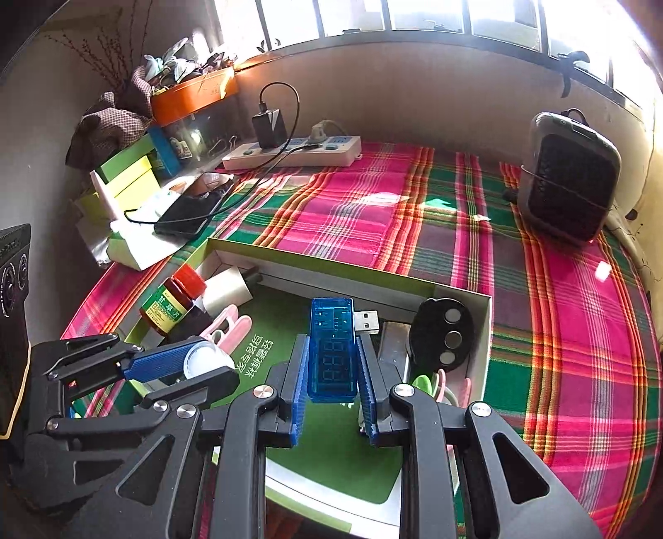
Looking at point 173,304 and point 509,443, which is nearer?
point 509,443

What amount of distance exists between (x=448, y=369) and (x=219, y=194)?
359 mm

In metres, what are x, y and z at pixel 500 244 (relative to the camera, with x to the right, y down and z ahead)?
(0.168, -0.034, 0.209)

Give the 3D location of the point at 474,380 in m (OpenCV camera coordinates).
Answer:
(0.081, 0.057, 0.117)

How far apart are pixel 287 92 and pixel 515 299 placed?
56.4 centimetres

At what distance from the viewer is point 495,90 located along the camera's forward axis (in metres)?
0.26

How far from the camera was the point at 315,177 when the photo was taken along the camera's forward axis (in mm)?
334

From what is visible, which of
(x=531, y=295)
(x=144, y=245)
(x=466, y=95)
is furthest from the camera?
(x=466, y=95)

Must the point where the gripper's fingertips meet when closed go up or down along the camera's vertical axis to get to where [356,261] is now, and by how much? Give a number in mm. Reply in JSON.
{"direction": "up", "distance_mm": 51}

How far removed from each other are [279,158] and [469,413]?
16.33 inches

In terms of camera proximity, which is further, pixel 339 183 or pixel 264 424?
pixel 339 183

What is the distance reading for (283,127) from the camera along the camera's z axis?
390 mm

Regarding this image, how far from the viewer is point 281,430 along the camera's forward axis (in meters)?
0.07

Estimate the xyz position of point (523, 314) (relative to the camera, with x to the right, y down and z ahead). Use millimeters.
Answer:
(153, 28, 157)

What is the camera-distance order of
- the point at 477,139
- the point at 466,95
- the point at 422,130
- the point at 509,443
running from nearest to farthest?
the point at 509,443, the point at 466,95, the point at 477,139, the point at 422,130

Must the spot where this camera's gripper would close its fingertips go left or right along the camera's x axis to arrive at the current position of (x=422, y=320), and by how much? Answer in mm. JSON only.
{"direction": "right", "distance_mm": 54}

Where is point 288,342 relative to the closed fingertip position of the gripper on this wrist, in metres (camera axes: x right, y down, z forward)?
(-0.031, 0.009, 0.047)

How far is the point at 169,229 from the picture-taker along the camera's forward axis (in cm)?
27.8

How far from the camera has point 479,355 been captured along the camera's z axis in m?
0.12

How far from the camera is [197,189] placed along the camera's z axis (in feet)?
1.12

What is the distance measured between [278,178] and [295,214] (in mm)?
122

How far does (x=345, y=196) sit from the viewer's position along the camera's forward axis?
29.1cm

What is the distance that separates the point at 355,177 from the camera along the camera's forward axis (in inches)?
12.62

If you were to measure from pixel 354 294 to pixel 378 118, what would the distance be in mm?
396

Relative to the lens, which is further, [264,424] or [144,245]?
[144,245]

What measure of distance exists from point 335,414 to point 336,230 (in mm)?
172

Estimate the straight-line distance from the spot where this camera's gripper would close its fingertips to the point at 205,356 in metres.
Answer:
0.07
